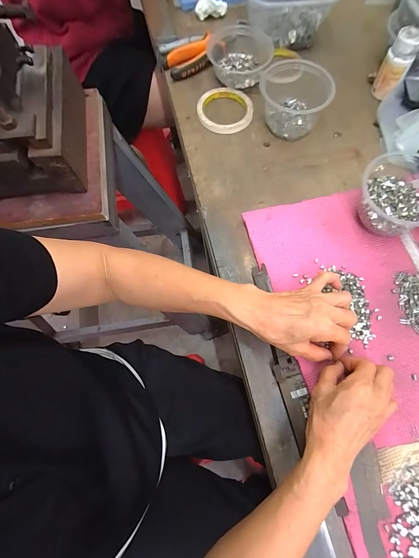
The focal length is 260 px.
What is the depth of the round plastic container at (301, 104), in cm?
43.9
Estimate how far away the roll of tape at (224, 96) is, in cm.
46.1
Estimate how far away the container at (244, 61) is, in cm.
46.6
